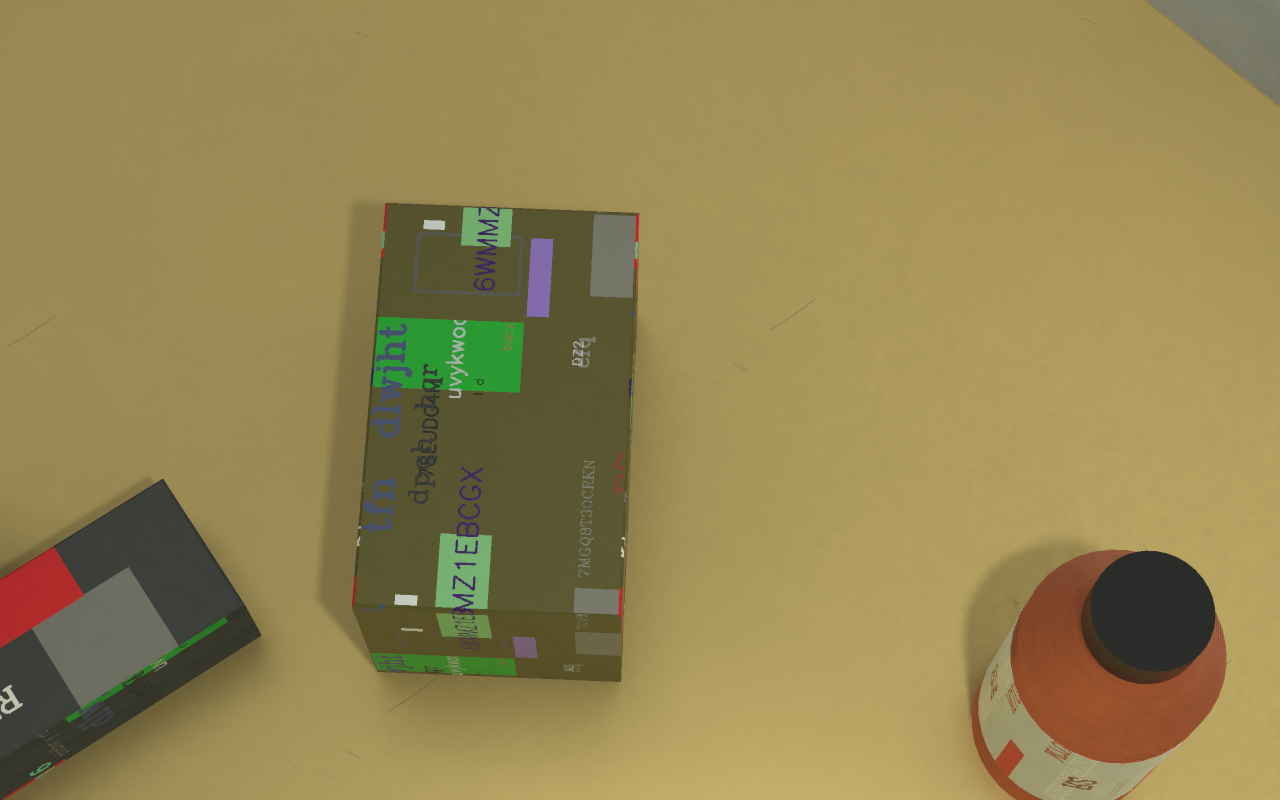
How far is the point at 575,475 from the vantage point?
0.655 meters

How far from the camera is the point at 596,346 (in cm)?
66.7

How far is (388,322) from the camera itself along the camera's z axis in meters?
0.669

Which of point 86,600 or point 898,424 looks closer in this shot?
point 86,600

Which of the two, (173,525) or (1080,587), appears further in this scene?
(173,525)

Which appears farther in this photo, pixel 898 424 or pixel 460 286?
pixel 898 424

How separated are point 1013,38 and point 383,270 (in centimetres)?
23.3

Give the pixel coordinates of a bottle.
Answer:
(1100, 677)

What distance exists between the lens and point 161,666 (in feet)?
2.240

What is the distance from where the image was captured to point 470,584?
2.114 ft

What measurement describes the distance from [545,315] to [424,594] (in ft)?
0.278

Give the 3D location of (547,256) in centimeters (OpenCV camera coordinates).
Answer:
(-2.5, -4.0, 67.6)

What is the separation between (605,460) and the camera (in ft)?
2.153

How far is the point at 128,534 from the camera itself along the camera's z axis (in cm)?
68.7

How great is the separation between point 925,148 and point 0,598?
1.022 ft

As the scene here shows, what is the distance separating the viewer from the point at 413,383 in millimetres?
663

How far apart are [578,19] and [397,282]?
15.0 cm

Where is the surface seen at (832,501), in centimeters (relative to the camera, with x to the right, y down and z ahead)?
(5.7, 3.0, 73.0)
